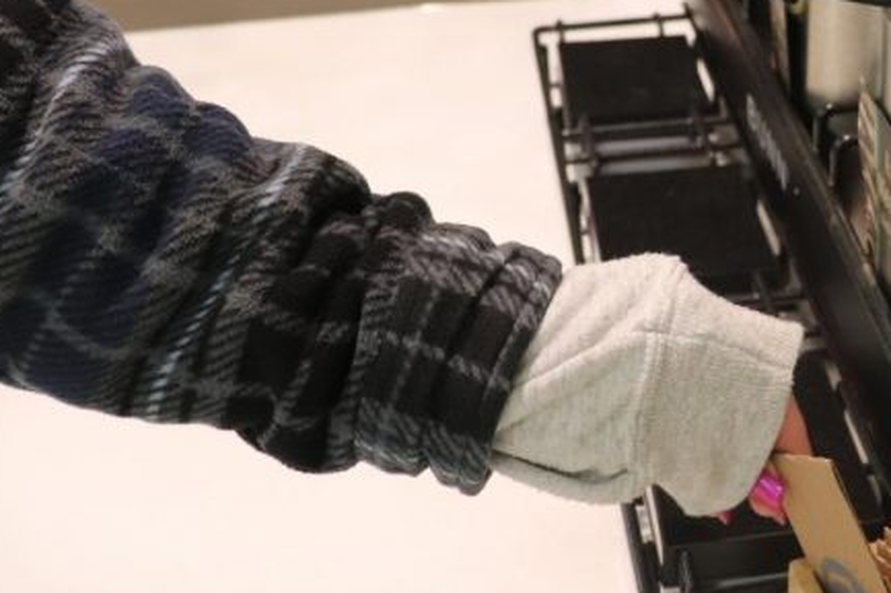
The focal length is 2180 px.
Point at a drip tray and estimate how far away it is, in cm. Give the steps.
Position in the image: (688, 223)
Opposite edges: (589, 190), (778, 262)
Span in pixels = sqrt((778 - 589)^2 + (262 - 190)^2) = 202 px
Physical span: about 11.5 cm
Distance from the camera = focal length * physical span / span in pixels = 2180 * 11.5 / 202 = 124.1 cm
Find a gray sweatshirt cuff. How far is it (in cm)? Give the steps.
Position in the image: (649, 388)
Opposite edges: (501, 416), (793, 367)
Span in pixels = sqrt((793 - 501)^2 + (416 - 367)^2) = 296 px
Physical span: about 11.3 cm
Distance from the camera = focal length * physical span / span in pixels = 2180 * 11.3 / 296 = 83.2 cm
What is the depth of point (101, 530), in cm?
106.5
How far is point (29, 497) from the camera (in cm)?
108.8
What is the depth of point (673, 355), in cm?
82.0
